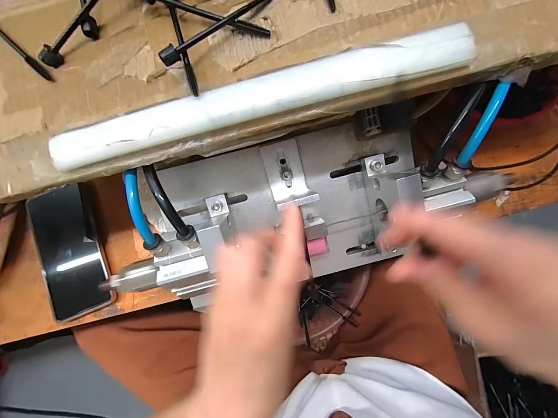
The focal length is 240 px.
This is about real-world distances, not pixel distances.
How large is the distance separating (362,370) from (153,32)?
47.2 centimetres

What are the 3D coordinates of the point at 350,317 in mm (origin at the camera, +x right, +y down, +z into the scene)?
(132, 201, 443)

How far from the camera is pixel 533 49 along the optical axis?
0.529ft

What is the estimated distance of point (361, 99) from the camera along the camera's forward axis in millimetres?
167

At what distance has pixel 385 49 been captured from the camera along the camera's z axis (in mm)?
155

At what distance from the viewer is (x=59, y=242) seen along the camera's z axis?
30.7 cm

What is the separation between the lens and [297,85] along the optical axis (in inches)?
6.20

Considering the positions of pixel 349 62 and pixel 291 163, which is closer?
pixel 349 62

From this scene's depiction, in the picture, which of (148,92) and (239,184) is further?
(239,184)

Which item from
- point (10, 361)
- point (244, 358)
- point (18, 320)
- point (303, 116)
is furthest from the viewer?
point (10, 361)

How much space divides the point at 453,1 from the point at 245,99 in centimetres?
16.4

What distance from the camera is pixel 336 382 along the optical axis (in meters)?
0.318

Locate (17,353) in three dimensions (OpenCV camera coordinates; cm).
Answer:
(-117.0, 64.6, 107.1)

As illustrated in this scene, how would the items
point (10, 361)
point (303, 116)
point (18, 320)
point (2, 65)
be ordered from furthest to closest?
point (10, 361) > point (18, 320) > point (2, 65) > point (303, 116)

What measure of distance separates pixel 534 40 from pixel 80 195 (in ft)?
1.552

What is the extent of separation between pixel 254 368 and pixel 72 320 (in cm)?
28.9

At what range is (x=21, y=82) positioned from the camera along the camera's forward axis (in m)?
0.187

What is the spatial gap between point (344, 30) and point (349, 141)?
102 millimetres

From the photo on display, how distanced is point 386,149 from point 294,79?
0.145 m

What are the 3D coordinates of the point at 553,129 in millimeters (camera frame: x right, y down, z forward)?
(344, -100, 300)

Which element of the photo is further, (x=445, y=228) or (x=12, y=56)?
(x=12, y=56)

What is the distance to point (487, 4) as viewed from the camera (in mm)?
167

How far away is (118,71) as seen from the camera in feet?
0.600
